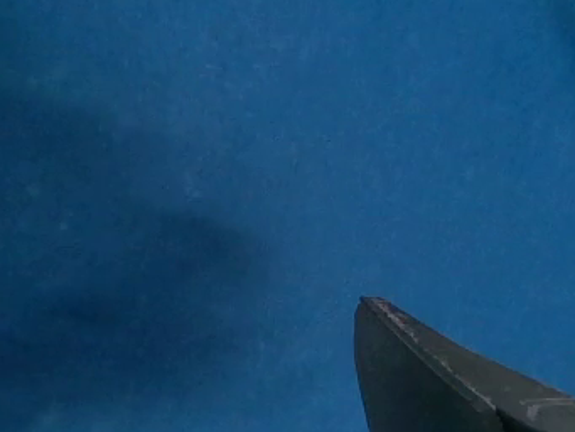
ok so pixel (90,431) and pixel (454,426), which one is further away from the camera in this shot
pixel (90,431)

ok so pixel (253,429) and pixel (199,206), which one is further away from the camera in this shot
pixel (253,429)

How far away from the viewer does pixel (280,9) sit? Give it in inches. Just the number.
6.5

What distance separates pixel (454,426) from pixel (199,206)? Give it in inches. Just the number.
3.8

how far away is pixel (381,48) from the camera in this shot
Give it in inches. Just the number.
7.0

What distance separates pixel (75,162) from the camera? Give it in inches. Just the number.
6.1

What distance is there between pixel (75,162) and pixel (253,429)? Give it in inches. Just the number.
4.2

